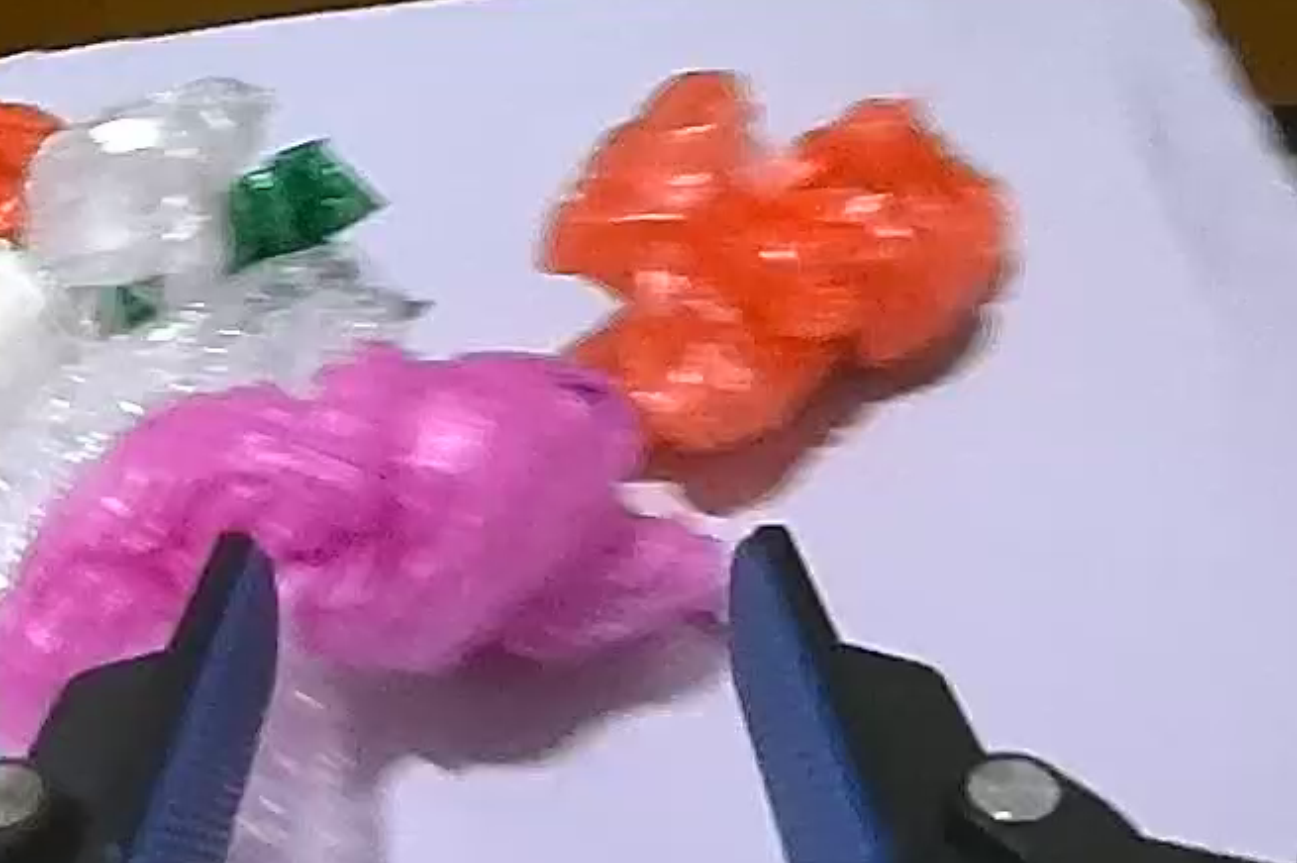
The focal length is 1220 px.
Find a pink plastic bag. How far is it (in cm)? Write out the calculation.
Pixel: (440, 515)
Edge pixels: (314, 391), (359, 668)
Size in the image = sqrt((359 - 314)^2 + (668 - 391)^2) = 281 px
True size: about 4.6 cm
Depth = focal length * true size / size in the image = 1220 * 4.6 / 281 = 20.0 cm
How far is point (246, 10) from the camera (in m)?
1.193
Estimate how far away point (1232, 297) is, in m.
0.268
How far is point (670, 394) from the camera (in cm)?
24.5
